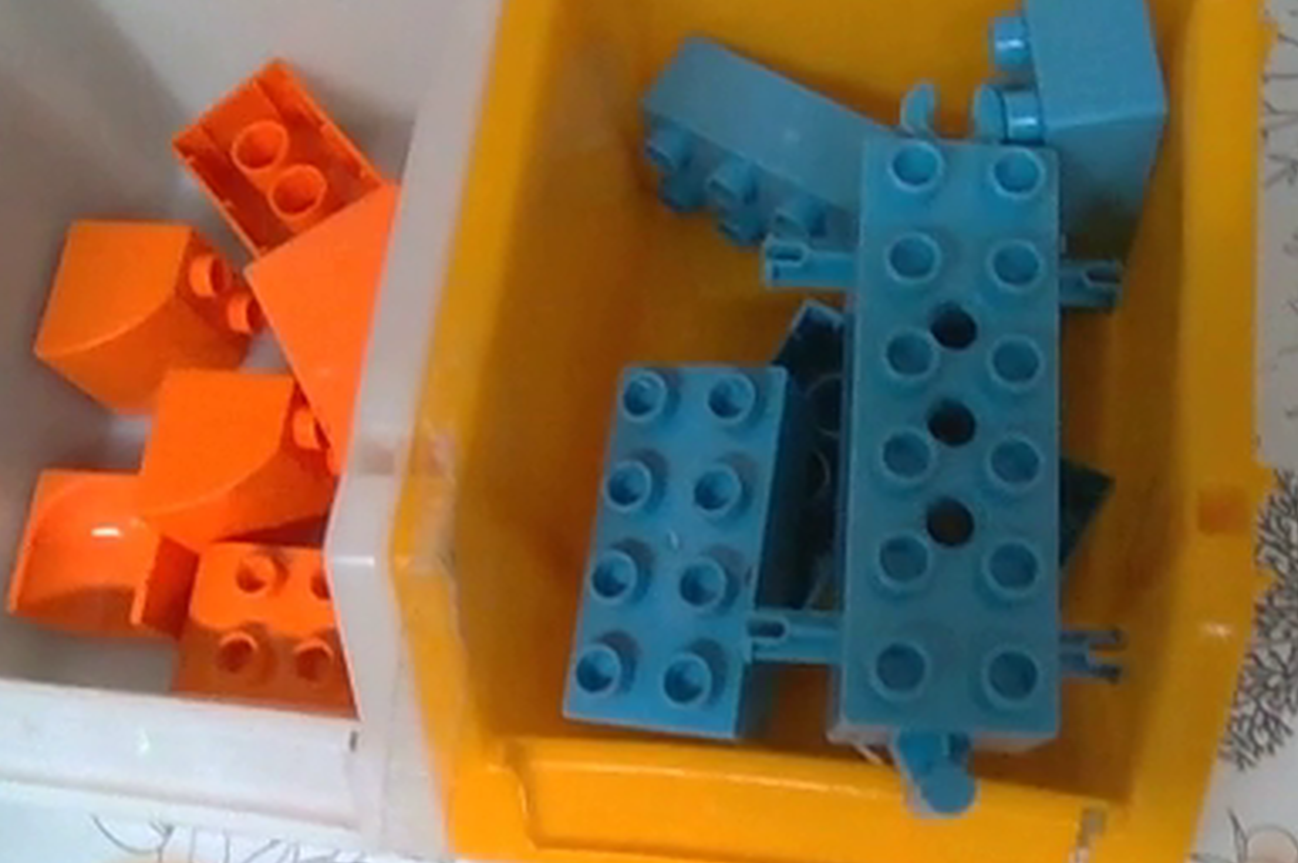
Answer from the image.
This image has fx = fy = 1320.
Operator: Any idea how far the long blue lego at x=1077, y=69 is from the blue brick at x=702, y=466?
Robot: 3.5 in.
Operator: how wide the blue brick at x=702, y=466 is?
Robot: 1.4 in.
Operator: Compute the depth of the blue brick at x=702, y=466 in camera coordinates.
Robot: 8.8 in.
